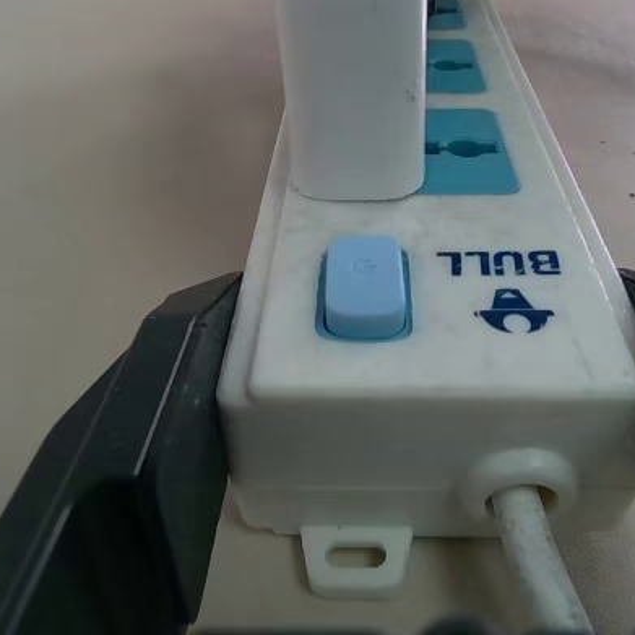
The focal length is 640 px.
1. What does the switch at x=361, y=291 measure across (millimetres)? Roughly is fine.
12 millimetres
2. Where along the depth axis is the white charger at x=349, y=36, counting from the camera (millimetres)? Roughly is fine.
92 millimetres
